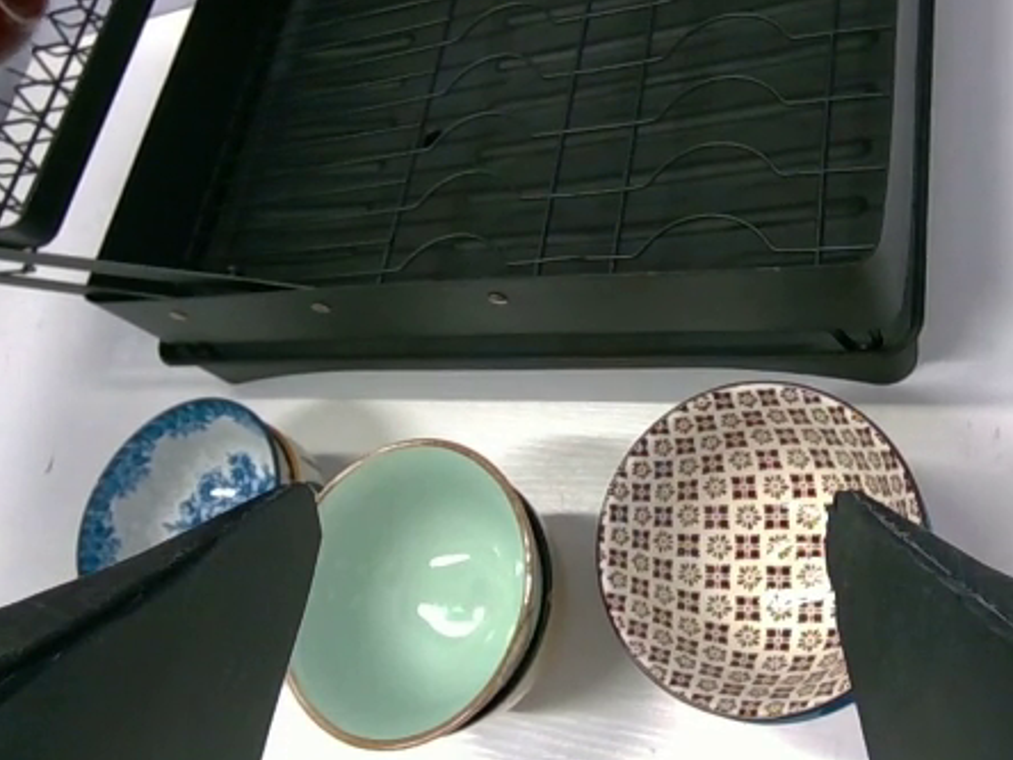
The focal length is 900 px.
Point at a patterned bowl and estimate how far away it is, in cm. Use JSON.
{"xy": [712, 516], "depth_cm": 36.4}
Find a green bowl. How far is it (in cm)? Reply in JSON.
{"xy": [425, 605], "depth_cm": 39.0}
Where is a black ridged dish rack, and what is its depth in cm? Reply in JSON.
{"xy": [582, 110], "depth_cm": 48.1}
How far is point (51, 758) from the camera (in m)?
0.08
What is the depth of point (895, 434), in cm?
37.9
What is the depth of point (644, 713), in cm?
37.8
